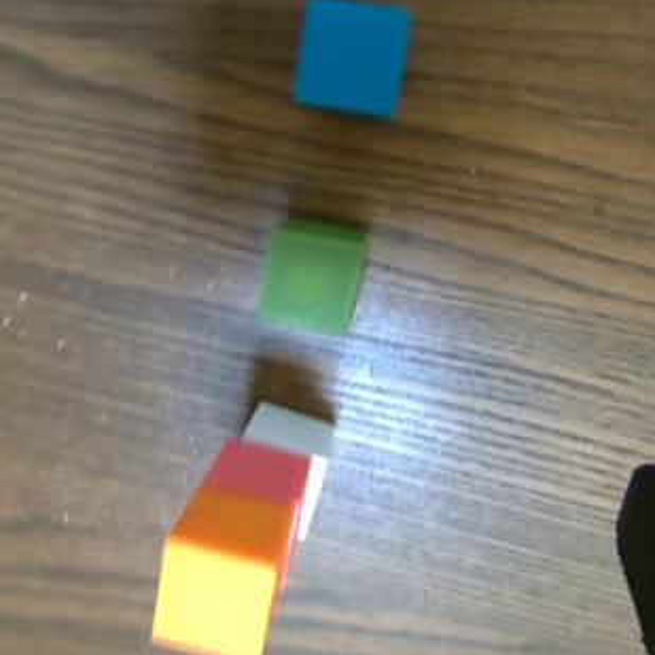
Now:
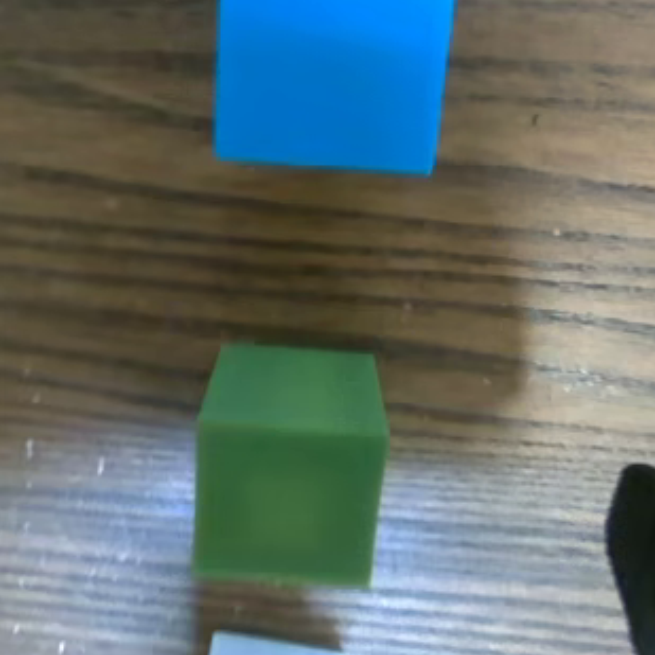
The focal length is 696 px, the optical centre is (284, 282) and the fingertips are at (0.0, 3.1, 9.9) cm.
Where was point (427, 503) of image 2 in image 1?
[393, 329]
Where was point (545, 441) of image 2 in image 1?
[464, 297]
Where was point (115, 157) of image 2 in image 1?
[245, 109]
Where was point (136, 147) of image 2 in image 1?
[257, 104]
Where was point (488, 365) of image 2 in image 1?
[434, 246]
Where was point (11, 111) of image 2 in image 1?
[195, 81]
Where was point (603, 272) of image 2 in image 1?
[501, 196]
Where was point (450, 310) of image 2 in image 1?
[413, 210]
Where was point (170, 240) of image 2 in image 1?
[268, 158]
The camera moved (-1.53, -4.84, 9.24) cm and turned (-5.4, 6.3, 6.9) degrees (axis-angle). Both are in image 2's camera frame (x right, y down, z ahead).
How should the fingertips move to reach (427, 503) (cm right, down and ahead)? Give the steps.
In image 1: (393, 329)
Lens distortion: small
With the camera's turn undone = (393, 329) rotated by (5.4, -6.3, -6.9) degrees = (317, 255)
Disparity in y = 255 - 503 = -248 px
Pixels from centre = 255 - 282 = -27 px
Depth = (focal length · move down - pixels from centre · move ahead) / disparity = (696 · (-4.84) - (-27) · 9.24) / (-248) = (-3368.64 - (-249.48)) / (-248) = -3119.16 / (-248) = 12.6 cm
Right of the camera = (x - centre x) · depth / focal length = (427 - 284) · 12.6 / 696 = 2.6 cm
Down from the camera = (y - centre y) · depth / focal length = (503 - 282) · 12.6 / 696 = 4.0 cm
Offset = (right, down, depth) - fingertips = (2.6, 4.0, 12.6) - (0.0, 3.1, 9.9) = (2.6, 0.9, 2.7) cm
Would the fingertips close on that exact spot? no
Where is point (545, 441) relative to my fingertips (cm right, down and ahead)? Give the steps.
In image 1: (464, 297)
Lens distortion: small
With the camera's turn undone = (464, 297) rotated by (5.4, -6.3, -6.9) degrees = (382, 215)
Disparity in y = 215 - 441 = -226 px
Pixels from centre = 215 - 282 = -67 px
Depth = (focal length · move down - pixels from centre · move ahead) / disparity = (696 · (-4.84) - (-67) · 9.24) / (-226) = (-3368.64 - (-619.08)) / (-226) = -2749.56 / (-226) = 12.2 cm
Right of the camera = (x - centre x) · depth / focal length = (545 - 284) · 12.2 / 696 = 4.6 cm
Down from the camera = (y - centre y) · depth / focal length = (441 - 282) · 12.2 / 696 = 2.8 cm
Offset = (right, down, depth) - fingertips = (4.6, 2.8, 12.2) - (0.0, 3.1, 9.9) = (4.6, -0.3, 2.3) cm
Would the fingertips close on that exact spot? no
